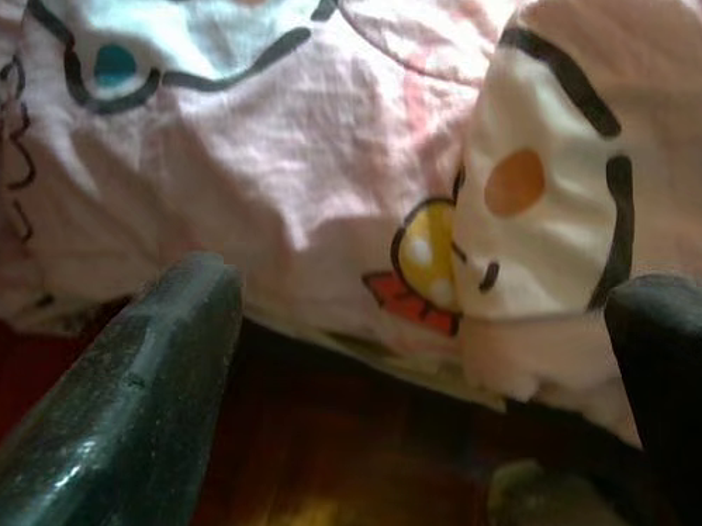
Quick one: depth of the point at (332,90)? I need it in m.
I'd estimate 0.286 metres.

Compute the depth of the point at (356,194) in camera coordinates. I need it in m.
0.279 metres.

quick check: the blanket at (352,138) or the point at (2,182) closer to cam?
It looks like the blanket at (352,138) is nearer.

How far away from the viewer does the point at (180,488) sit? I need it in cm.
7.3 centimetres or so.

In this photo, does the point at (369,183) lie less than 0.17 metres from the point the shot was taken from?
no

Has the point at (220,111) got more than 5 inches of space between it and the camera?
yes

